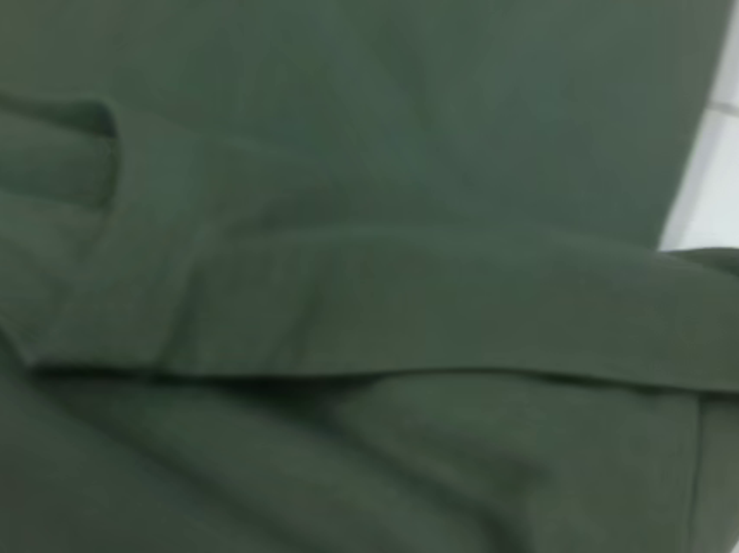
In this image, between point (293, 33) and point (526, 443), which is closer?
point (526, 443)

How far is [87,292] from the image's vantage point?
0.908 ft

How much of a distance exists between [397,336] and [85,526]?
0.09 metres

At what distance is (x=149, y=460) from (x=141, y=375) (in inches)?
0.98

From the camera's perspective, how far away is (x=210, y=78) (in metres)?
0.34

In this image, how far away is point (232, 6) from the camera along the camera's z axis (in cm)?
36.3

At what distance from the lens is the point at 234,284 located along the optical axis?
28.0cm

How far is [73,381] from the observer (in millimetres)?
268

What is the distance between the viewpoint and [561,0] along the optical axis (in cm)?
36.1

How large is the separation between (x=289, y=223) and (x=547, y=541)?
11.4cm

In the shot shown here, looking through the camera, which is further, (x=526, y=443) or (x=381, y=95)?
(x=381, y=95)

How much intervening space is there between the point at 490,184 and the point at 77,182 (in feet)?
0.41

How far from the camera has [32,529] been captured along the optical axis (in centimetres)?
24.5

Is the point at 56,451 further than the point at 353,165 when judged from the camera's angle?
No

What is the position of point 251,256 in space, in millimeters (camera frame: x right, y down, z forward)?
(-32, -5, 284)

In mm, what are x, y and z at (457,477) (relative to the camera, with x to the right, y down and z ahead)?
(21, 48, 249)

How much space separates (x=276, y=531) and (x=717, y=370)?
11.4 centimetres

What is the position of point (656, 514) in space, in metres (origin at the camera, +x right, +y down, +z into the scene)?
(0.065, 0.054, 0.241)

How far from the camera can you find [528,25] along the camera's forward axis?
0.35 metres

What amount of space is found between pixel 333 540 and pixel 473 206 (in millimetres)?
112

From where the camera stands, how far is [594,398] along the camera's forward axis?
0.855ft
